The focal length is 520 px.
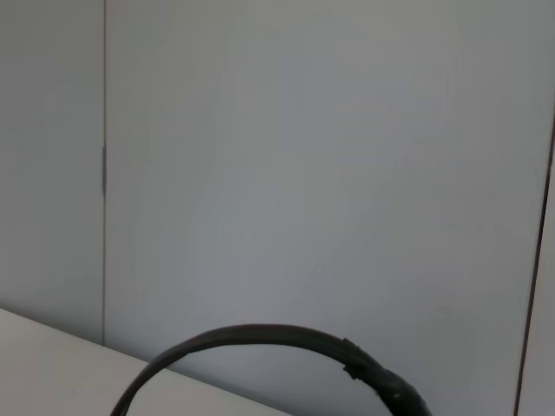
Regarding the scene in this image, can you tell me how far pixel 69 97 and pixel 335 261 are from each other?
0.32 metres

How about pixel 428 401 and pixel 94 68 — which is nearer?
pixel 428 401

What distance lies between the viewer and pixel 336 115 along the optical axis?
15.94 inches

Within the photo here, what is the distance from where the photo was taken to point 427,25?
0.36m

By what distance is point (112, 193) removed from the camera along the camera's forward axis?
529mm

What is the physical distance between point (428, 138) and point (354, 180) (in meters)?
0.06

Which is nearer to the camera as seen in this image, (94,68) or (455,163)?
(455,163)

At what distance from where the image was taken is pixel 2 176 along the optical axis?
0.60 m

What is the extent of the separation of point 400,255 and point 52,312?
408 mm

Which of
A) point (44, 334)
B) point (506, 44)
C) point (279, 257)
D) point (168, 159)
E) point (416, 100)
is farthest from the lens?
point (44, 334)

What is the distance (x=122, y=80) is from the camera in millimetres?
501

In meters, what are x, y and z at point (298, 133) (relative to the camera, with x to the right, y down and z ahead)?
(0.012, -0.061, 0.423)

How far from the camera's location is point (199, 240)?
0.49 meters

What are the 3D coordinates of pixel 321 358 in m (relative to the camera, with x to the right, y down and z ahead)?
(0.032, 0.125, 0.441)

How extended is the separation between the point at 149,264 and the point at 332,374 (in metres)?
0.21

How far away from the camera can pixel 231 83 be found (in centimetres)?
44.7

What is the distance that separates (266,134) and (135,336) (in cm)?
25.9

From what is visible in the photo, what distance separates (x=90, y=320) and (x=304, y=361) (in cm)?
25.5

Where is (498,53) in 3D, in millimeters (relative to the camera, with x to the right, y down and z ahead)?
(140, -102, 345)

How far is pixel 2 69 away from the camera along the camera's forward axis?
1.885 feet

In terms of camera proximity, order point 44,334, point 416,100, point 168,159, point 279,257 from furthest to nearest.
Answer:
point 44,334
point 168,159
point 279,257
point 416,100

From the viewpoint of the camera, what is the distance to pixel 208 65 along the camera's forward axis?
1.491ft

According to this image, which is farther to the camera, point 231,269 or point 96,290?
point 96,290
